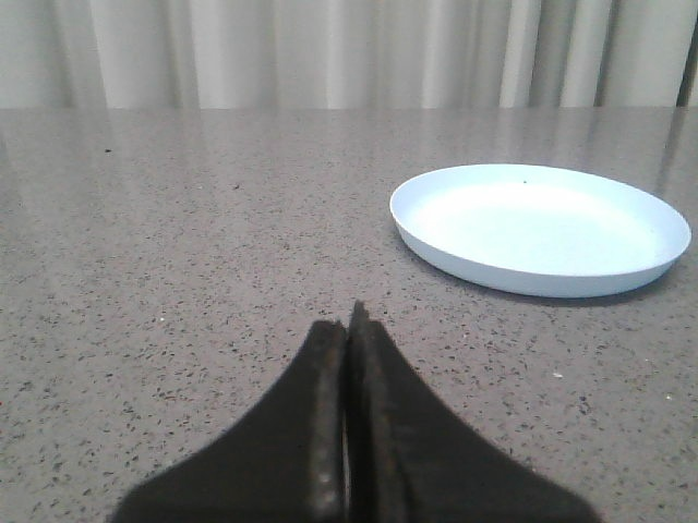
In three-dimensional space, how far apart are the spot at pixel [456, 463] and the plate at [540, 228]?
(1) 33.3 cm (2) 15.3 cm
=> (1)
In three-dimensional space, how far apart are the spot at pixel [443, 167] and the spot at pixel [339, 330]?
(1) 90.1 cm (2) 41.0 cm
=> (2)
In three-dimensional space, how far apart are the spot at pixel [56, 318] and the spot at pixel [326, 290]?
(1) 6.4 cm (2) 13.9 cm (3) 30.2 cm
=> (2)
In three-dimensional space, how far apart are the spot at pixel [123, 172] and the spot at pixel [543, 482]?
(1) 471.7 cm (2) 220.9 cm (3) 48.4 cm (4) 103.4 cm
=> (3)
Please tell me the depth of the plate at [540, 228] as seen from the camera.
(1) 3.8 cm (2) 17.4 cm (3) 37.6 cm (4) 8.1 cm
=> (3)
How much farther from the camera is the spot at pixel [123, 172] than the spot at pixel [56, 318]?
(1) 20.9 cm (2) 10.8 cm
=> (1)
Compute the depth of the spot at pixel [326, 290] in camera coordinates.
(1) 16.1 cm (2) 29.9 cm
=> (2)
